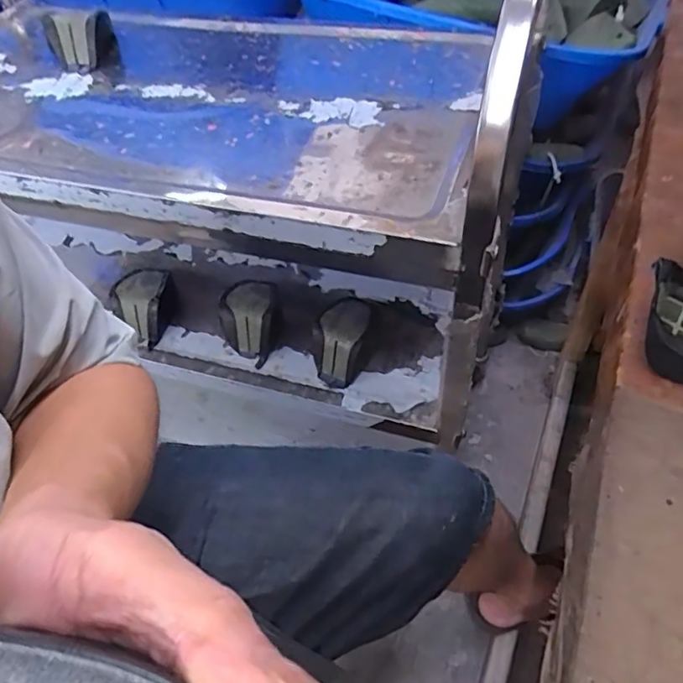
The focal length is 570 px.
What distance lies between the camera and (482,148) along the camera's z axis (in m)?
0.465

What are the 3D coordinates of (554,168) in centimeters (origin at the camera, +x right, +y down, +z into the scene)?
(34.7, -28.3, 93.3)

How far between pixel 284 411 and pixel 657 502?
470 millimetres

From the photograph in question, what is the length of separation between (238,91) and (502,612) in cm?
76.3

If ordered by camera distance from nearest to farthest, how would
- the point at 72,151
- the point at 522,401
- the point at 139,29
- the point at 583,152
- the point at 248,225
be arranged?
the point at 248,225 → the point at 72,151 → the point at 139,29 → the point at 583,152 → the point at 522,401

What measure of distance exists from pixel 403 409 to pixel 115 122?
481 mm

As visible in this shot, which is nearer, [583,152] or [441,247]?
[441,247]

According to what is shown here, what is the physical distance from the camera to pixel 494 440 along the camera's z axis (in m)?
1.168

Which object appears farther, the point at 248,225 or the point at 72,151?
the point at 72,151

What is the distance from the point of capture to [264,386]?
0.732 metres

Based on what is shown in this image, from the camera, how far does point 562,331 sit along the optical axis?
1314mm

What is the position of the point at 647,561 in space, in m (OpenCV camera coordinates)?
(0.173, 0.125, 0.324)

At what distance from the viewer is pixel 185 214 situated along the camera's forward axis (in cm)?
54.5

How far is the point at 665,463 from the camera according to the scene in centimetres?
36.3

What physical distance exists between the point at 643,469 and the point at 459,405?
0.268 m

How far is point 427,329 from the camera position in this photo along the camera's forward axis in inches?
31.33

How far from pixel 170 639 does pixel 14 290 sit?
0.727ft

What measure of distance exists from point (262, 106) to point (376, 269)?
0.288 m

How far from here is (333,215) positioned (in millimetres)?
503

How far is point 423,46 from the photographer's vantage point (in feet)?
2.450

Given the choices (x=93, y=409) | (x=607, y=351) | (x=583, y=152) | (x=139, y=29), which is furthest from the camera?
(x=583, y=152)

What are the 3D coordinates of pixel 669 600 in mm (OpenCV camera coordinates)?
(177, 140, 309)

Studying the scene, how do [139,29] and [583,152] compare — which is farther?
[583,152]
